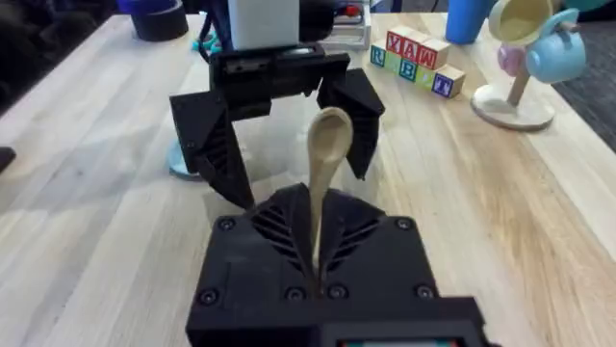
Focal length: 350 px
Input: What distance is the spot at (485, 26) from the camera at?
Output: Approximately 67.8 cm.
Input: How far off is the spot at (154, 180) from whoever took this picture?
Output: Approximately 38.3 cm.
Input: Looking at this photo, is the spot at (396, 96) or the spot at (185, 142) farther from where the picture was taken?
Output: The spot at (396, 96).
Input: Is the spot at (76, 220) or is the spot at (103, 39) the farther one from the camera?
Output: The spot at (103, 39).
